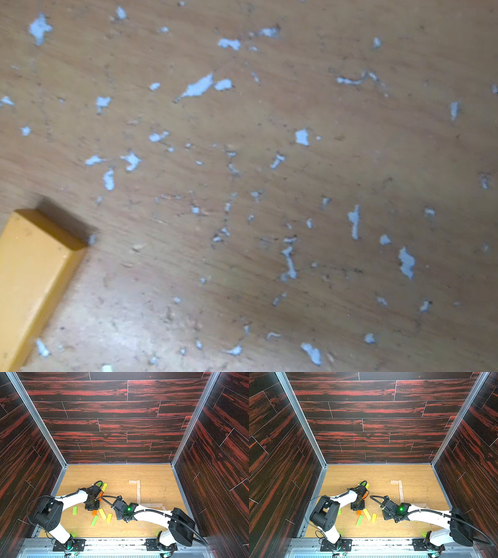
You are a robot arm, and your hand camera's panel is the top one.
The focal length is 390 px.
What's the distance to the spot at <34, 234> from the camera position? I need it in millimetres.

140 mm

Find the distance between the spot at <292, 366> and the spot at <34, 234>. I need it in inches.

4.5 in

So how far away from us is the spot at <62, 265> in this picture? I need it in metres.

0.141 m

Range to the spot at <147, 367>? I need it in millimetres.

154 mm

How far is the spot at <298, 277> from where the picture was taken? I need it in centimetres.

15.6 cm

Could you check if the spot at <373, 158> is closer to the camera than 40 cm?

Yes

